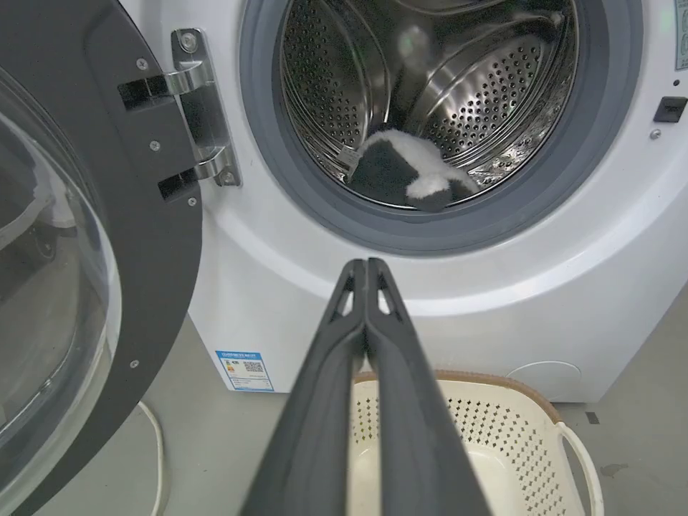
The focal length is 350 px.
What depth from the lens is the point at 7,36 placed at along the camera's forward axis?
0.220m

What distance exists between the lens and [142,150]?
29.8 centimetres

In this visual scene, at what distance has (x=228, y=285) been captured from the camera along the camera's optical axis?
18.49 inches

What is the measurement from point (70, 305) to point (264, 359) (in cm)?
30.2

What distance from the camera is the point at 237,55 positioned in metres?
0.326

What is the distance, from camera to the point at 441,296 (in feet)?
1.463

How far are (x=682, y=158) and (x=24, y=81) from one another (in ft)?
1.729

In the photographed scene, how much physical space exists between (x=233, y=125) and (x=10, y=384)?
29.2cm

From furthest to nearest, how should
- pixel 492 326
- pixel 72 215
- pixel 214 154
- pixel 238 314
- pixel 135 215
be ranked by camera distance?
pixel 238 314, pixel 492 326, pixel 214 154, pixel 135 215, pixel 72 215

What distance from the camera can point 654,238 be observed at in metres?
0.341

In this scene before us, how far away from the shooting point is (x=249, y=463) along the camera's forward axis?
550 millimetres

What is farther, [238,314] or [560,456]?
[238,314]

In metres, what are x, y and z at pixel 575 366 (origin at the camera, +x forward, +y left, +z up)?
(0.477, -0.337, -0.159)

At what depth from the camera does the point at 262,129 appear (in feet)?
1.180

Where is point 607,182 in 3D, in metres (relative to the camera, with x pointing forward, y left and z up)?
(0.335, -0.268, 0.078)

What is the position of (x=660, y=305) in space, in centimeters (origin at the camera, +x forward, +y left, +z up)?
(39.2, -39.0, -5.8)

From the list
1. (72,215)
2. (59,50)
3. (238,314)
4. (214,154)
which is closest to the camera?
(59,50)

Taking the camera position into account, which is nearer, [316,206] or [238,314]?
[316,206]

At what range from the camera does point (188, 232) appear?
0.350 metres

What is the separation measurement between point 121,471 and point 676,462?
0.876 metres

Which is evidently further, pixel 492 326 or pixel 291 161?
pixel 492 326

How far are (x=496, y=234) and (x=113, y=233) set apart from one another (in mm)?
366

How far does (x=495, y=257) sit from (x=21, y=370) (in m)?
0.464
